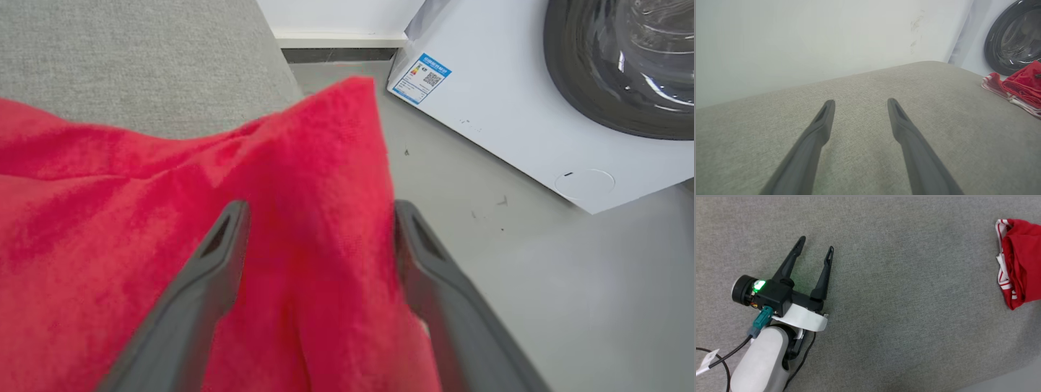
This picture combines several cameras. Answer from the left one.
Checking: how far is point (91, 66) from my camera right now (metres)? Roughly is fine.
Close to 0.15 metres.
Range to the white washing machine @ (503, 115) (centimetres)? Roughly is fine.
The camera is 79 centimetres from the white washing machine @ (503, 115).
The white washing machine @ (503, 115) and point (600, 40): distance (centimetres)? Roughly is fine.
Around 24 centimetres, point to point.
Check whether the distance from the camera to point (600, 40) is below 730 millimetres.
Yes.
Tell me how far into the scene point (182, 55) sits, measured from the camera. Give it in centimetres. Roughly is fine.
I'd say 19 centimetres.
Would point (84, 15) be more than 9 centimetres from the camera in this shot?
Yes.
